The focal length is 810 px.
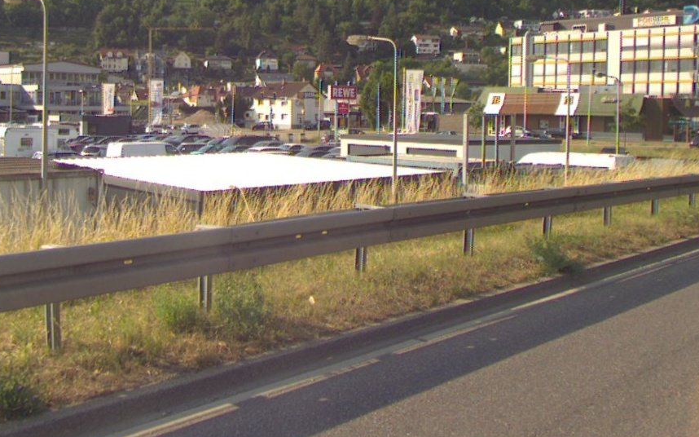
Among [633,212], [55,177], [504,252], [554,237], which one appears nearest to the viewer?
[504,252]

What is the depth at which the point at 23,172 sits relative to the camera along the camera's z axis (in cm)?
1230

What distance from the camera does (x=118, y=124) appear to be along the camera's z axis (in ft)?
238

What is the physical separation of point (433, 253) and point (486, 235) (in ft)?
5.75

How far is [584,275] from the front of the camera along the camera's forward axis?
905 centimetres

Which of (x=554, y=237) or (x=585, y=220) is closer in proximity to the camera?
(x=554, y=237)

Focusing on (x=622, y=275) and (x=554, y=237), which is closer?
(x=622, y=275)

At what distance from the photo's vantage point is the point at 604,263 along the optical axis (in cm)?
948

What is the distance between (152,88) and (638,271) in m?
67.7

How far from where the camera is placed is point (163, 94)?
72845mm

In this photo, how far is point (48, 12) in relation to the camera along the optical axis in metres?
12.2

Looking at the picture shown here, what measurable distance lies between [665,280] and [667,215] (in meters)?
4.54

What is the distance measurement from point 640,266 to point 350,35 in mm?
12144

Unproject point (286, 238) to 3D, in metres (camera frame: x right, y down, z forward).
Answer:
(-0.48, 0.14, 6.14)

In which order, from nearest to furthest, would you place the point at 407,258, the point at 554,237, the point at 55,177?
the point at 407,258 < the point at 554,237 < the point at 55,177

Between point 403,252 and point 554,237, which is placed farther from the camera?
point 554,237

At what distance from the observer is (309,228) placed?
6.36 m

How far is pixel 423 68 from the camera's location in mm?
53235

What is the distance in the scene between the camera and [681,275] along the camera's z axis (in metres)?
9.31

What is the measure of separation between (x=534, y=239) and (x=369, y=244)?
7.89 ft

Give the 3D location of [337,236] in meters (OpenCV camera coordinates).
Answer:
(-0.12, 0.13, 6.58)

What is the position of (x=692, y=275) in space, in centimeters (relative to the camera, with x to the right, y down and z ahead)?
(349, 53, 948)

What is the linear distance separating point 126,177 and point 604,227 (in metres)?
10.5
